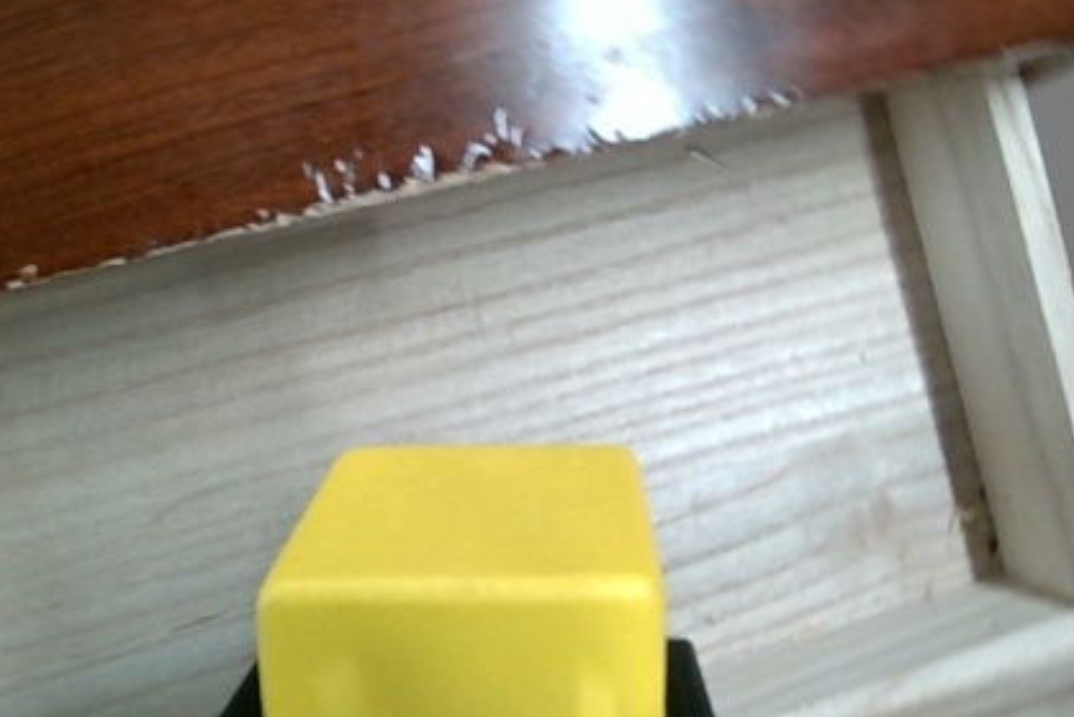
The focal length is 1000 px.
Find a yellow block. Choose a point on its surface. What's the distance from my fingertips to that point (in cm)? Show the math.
Where the fingertips would meet: at (488, 692), depth ≈ 16.4 cm
Yellow block: at (463, 610), depth ≈ 12.3 cm
Ahead = object depth - fingertip depth = 12.3 - 16.4 = -4.1 cm
Right of the fingertips ≈ 0.0 cm
Down from the fingertips ≈ -2.5 cm
Straight-line distance = √(ahead² + right² + down²) = √((-4.1)² + 0.0² + (-2.5)²) = 4.8 cm
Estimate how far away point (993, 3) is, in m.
0.206
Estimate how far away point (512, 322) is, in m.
0.278
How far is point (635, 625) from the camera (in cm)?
12.3
